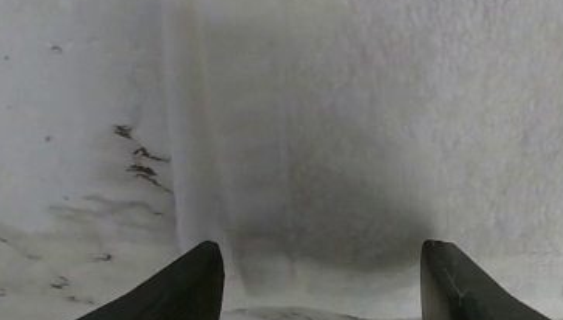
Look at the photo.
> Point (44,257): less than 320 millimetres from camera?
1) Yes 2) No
1
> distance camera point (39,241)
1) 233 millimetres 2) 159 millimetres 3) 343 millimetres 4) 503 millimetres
2
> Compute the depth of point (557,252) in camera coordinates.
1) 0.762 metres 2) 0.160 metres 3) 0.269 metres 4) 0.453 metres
2
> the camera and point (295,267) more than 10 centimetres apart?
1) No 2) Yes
2
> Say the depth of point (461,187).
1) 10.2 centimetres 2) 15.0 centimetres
2
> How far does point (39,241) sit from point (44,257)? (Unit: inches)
0.2 inches
